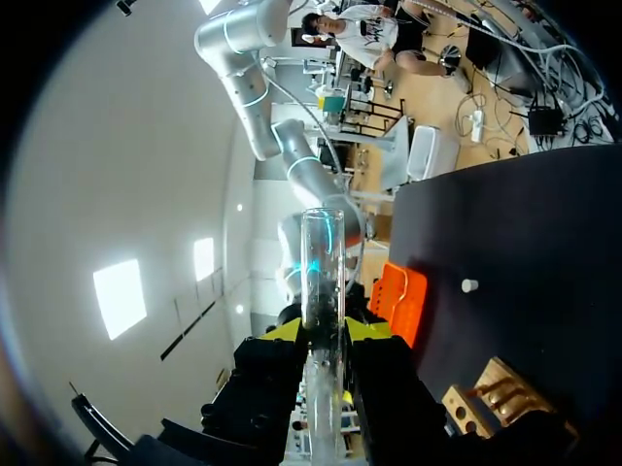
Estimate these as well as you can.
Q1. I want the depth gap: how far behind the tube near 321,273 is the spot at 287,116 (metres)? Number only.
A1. 4.89

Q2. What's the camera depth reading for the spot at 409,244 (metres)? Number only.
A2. 0.55

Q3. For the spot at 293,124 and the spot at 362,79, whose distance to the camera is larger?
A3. spot at 362,79

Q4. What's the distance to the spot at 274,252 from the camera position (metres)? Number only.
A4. 5.28

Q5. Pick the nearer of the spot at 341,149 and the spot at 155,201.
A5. spot at 155,201

